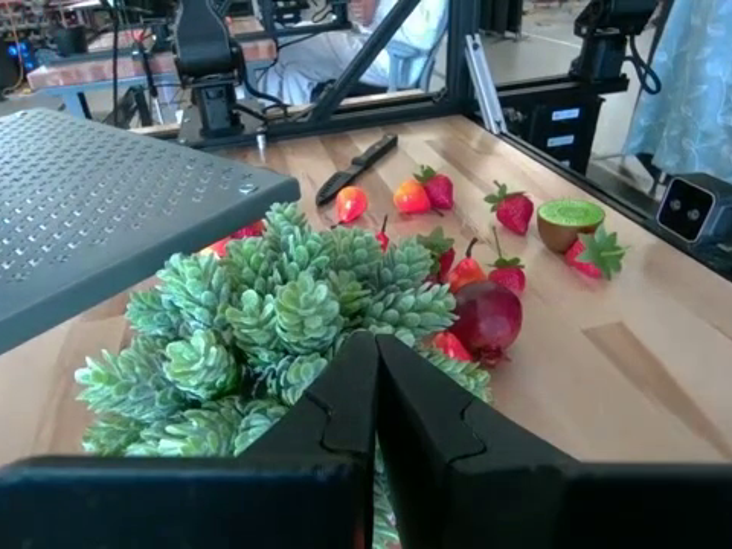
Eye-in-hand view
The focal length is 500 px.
Q: distance from camera to the plant at 281,311?
A: 0.149 m.
Q: Which would the camera see as farther away: the point at 241,357 or the point at 288,55?
A: The point at 288,55.
Q: The point at 609,276 is further than the point at 478,360 by how much?
A: 0.073 m.
Q: Which sits in front relative to the camera, the point at 298,349 or the point at 439,481?
A: The point at 439,481.
